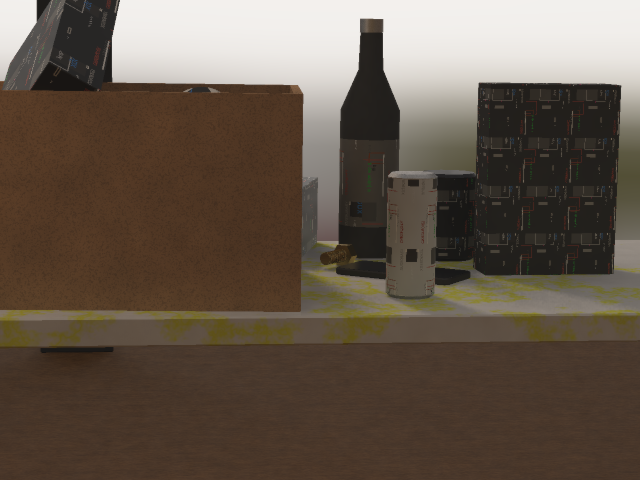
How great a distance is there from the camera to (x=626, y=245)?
200.6 cm

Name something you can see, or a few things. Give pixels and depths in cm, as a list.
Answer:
- can (455, 215): 182.3 cm

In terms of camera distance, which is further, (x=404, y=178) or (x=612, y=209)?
(x=612, y=209)

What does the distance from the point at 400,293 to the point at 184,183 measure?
26.8cm

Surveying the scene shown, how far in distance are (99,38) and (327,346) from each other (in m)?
3.775

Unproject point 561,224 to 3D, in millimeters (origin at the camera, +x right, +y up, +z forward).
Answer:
(287, 18, 1734)

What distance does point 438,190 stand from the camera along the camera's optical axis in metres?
1.821

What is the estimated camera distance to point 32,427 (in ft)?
13.426

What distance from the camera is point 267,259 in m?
1.472

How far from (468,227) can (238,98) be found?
48.5 centimetres

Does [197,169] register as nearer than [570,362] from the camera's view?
Yes

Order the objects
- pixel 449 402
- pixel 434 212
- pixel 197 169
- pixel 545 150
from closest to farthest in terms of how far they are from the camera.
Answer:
1. pixel 197 169
2. pixel 434 212
3. pixel 545 150
4. pixel 449 402

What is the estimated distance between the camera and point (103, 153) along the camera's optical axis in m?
1.452

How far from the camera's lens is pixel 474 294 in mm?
1598

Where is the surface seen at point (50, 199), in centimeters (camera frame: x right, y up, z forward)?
(-26.9, 4.0, 145.7)

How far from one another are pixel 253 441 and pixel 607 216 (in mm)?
2371

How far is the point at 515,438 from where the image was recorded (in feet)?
13.278

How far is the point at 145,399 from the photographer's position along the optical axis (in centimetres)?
442.8
